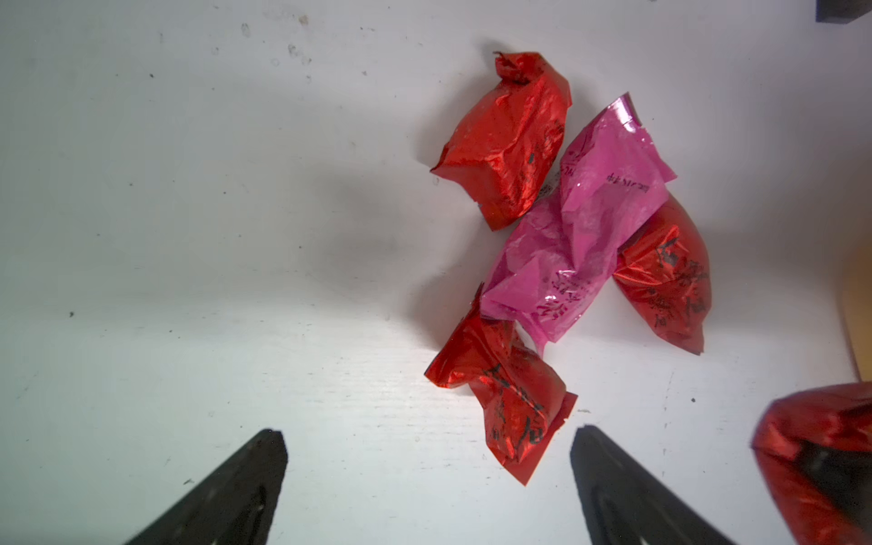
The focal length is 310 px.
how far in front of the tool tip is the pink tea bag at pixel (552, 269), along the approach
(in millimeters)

67

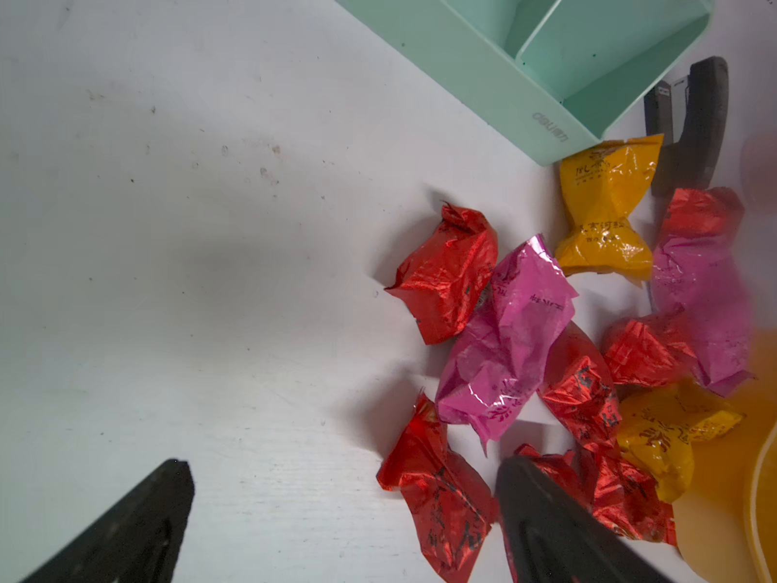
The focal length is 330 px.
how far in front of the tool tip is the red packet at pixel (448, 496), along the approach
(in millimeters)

45

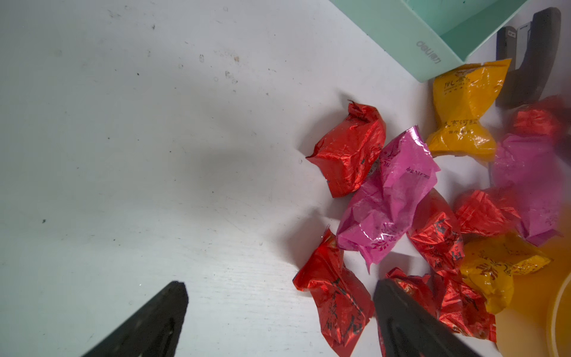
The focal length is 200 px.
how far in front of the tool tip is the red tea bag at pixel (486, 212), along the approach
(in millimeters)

111

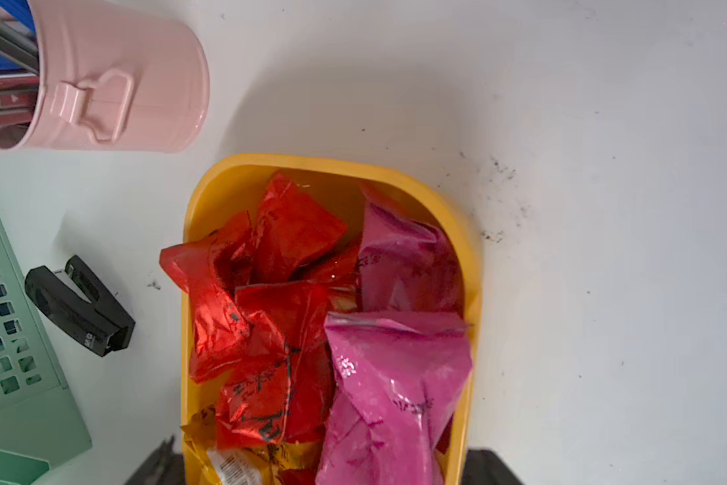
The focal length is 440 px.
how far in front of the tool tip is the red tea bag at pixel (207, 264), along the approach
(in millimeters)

120

